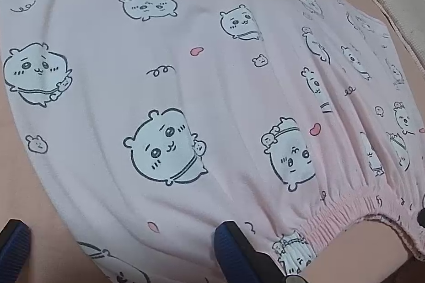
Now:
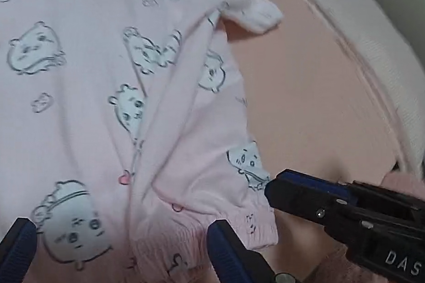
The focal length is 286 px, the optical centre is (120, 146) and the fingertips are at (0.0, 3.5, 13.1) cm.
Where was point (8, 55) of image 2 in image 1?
[221, 22]
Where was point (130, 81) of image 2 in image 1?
[309, 66]
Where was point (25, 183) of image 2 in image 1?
[255, 113]
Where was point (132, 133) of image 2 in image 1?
[319, 100]
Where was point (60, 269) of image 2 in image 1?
[279, 187]
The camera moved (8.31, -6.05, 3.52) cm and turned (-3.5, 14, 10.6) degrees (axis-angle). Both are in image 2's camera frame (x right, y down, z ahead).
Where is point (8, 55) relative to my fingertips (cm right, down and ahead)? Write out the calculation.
Match in image 1: (221, 22)
Lens distortion: too large to triangulate
Estimated depth: about 16.2 cm
Right of the camera: about -6.9 cm
Down from the camera: about -5.7 cm
From the fingertips = (right, down, depth) - fingertips = (-6.9, -5.7, 16.2) - (0.0, 3.5, 13.1) = (-6.9, -9.2, 3.1) cm
If I closed now, would that point be between the fingertips? no
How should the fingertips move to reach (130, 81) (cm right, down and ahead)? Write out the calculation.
Match in image 1: (309, 66)
Lens distortion: too large to triangulate
Estimated depth: about 17.4 cm
Right of the camera = (x - centre x) * depth / focal length = (130 - 120) * 17.4 / 286 = 0.6 cm
Down from the camera = (y - centre y) * depth / focal length = (81 - 146) * 17.4 / 286 = -4.0 cm
From the fingertips = (right, down, depth) - fingertips = (0.6, -4.0, 17.4) - (0.0, 3.5, 13.1) = (0.6, -7.5, 4.3) cm
If I closed now, would that point be between the fingertips? no
